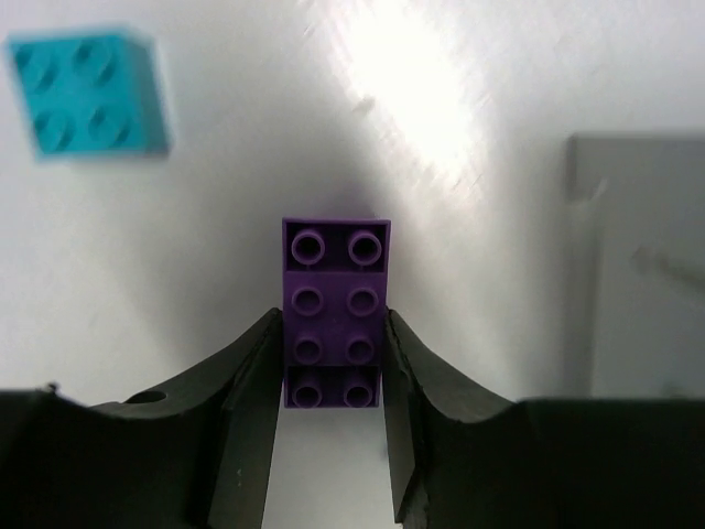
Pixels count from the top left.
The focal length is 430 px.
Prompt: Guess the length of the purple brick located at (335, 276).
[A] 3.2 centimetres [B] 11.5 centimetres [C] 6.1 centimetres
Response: C

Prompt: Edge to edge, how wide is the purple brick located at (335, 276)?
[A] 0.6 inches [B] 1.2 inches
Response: B

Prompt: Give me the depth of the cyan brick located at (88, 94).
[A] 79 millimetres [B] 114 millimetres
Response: B

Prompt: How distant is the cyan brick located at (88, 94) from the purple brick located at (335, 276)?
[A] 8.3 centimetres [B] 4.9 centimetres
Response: A

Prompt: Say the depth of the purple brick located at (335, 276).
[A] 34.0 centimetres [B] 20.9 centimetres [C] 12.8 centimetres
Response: C

